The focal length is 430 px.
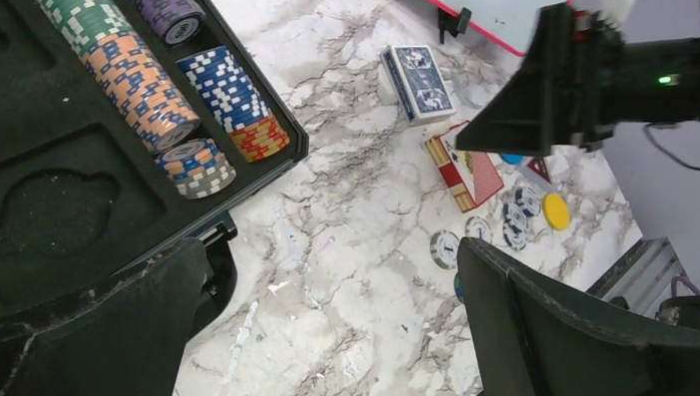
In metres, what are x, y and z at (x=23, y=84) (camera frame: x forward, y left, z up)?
(0.242, 0.183, 0.064)

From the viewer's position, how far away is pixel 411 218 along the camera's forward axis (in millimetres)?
440

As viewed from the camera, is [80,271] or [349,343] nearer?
[80,271]

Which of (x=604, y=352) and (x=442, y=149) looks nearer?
(x=604, y=352)

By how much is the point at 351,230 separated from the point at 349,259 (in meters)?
0.027

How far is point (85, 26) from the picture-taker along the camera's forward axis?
0.839 feet

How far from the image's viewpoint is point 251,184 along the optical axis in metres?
0.298

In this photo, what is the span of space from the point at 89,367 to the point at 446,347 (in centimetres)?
37.9

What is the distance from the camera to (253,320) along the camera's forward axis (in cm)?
32.6

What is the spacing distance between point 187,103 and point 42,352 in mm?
231

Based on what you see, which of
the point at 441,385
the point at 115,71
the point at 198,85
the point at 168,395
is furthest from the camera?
the point at 441,385

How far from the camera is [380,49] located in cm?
49.1

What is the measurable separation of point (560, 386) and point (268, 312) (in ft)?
0.913

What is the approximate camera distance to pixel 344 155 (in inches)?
16.43

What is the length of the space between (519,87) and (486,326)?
239 millimetres

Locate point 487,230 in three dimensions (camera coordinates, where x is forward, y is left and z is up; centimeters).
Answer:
(49.4, -15.7, -3.7)

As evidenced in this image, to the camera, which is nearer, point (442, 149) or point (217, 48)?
point (217, 48)

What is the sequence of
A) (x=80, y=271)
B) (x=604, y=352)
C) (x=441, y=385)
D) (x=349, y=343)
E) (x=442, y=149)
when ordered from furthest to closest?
1. (x=442, y=149)
2. (x=441, y=385)
3. (x=349, y=343)
4. (x=80, y=271)
5. (x=604, y=352)

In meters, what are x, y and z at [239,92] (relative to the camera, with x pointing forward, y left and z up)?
(0.299, 0.076, 0.073)

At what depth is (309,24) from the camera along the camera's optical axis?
444 mm

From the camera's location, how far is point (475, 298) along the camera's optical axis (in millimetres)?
131

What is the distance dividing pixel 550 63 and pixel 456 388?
298 mm

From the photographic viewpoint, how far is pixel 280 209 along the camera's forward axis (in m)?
0.365
